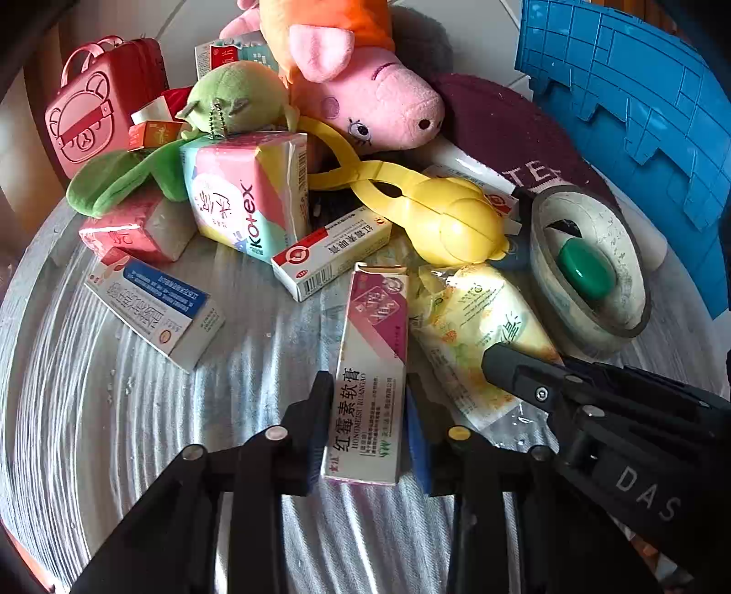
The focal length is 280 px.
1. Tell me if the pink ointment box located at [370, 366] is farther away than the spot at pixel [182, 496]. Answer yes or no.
yes
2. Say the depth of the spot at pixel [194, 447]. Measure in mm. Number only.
64
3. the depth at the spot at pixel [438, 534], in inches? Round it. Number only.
4
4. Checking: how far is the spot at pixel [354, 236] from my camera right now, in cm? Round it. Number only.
16
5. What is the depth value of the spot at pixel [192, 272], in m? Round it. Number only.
0.16
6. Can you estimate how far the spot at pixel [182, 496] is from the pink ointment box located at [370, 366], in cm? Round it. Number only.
8
